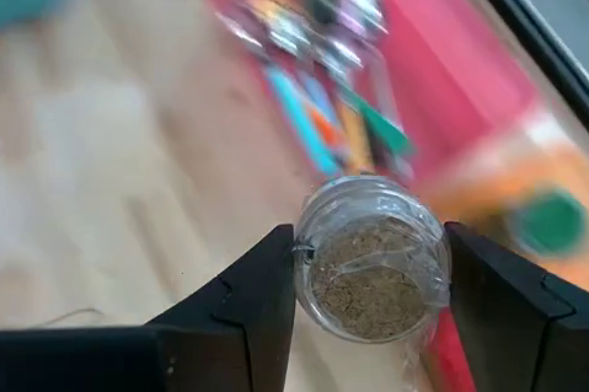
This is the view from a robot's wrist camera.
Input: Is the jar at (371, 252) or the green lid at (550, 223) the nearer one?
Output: jar
